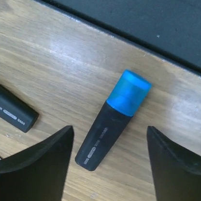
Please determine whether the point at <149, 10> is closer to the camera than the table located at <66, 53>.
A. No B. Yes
B
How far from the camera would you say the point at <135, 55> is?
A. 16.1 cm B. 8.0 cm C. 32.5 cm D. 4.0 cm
A
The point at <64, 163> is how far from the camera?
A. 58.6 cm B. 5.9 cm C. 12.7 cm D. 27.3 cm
C
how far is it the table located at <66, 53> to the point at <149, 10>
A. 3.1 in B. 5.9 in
A
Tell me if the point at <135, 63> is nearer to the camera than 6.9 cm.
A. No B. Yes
A
